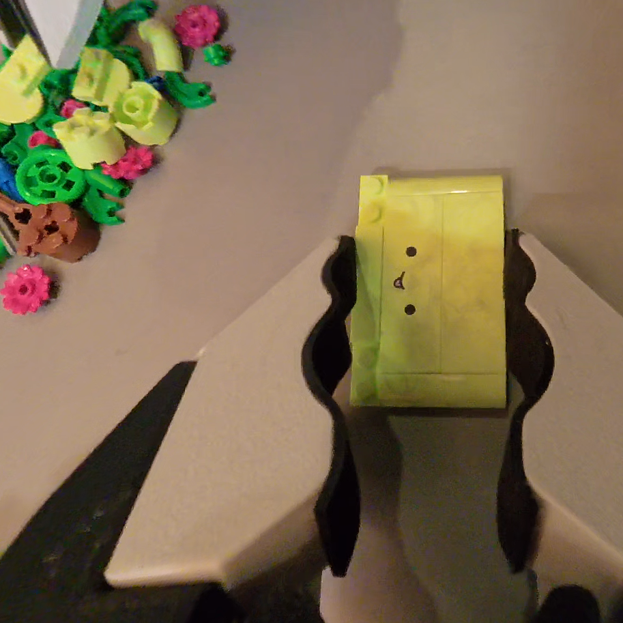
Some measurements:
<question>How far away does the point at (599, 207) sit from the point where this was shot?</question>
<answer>5.4 in</answer>
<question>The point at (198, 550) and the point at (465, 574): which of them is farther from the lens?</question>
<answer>the point at (465, 574)</answer>
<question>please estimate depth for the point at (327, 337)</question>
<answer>4.1 in</answer>
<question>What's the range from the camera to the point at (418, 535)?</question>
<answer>5.4 in</answer>
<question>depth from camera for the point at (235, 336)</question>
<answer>4.2 in</answer>
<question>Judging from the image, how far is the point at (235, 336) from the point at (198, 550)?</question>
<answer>1.7 in</answer>
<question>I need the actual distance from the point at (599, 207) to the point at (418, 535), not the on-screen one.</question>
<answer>3.9 in</answer>
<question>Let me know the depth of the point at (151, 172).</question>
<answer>7.4 in</answer>
